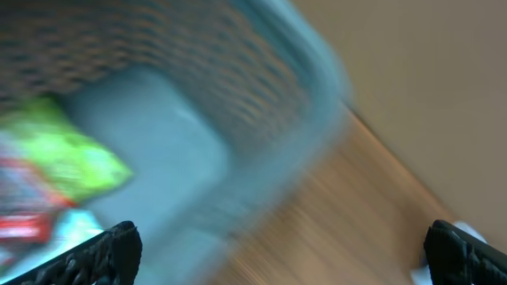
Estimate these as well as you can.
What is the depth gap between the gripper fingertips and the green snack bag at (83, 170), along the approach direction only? around 22.2 cm
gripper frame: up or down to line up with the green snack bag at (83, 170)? down
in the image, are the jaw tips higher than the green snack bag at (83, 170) no
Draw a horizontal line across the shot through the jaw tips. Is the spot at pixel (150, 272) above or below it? below
